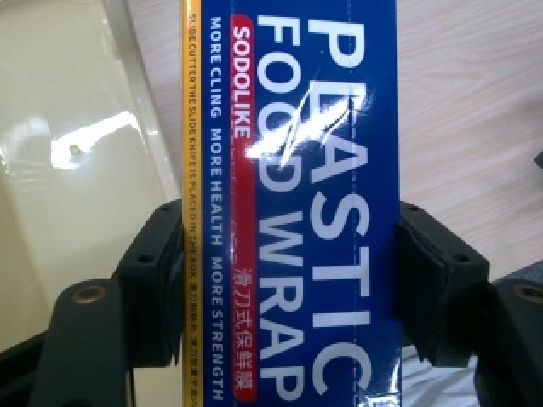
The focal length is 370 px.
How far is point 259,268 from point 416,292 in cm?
3.6

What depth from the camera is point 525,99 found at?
1.477 ft

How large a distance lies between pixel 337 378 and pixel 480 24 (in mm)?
469

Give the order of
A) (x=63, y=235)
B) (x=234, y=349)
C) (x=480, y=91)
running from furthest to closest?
(x=480, y=91), (x=63, y=235), (x=234, y=349)

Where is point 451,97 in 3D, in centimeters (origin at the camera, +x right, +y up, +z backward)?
(20.2, 11.9, -42.6)

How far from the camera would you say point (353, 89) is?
93 millimetres

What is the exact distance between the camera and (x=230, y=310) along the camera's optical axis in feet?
0.28

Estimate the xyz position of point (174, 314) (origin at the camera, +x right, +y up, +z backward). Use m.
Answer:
(-0.021, -0.024, -0.078)

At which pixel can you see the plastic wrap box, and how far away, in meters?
(297,169), 0.090 meters

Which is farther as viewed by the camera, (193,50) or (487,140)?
(487,140)

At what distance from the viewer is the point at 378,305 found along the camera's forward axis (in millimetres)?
91

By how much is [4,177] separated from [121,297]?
1.087 ft

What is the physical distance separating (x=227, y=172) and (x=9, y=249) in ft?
0.99

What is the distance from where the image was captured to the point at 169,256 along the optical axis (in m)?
0.08

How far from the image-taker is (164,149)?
8.67 inches

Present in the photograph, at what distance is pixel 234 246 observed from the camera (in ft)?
0.28

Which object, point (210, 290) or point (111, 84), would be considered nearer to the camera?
point (210, 290)

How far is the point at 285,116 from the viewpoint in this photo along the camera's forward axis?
0.09m
